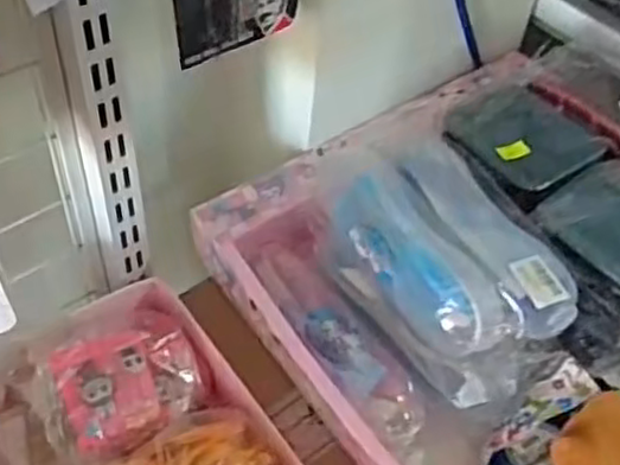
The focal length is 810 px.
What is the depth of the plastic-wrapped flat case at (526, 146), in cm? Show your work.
Edge pixels: (444, 123), (608, 151)
Actual size ≈ 11.9 cm
Apparent size = √((608 − 444)² + (151 − 123)²) = 166 px
Distance from the camera = focal length × actual size / apparent size = 810 × 11.9 / 166 = 58.1 cm
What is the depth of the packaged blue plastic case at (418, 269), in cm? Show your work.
Edge pixels: (333, 187), (511, 396)
Actual size ≈ 18.5 cm
Apparent size = √((511 − 333)² + (396 − 187)²) = 275 px
Distance from the camera = focal length × actual size / apparent size = 810 × 18.5 / 275 = 54.5 cm
